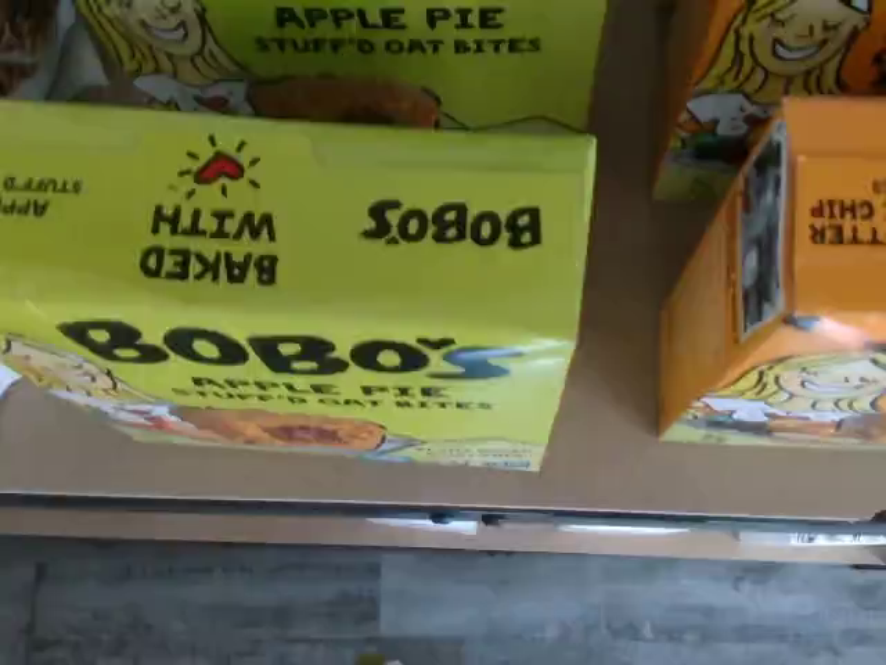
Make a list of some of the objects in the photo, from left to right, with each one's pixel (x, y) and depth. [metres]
- green snack box: [388, 294]; 0.170 m
- orange snack box: [733, 63]; 0.247 m
- orange snack box: [774, 327]; 0.178 m

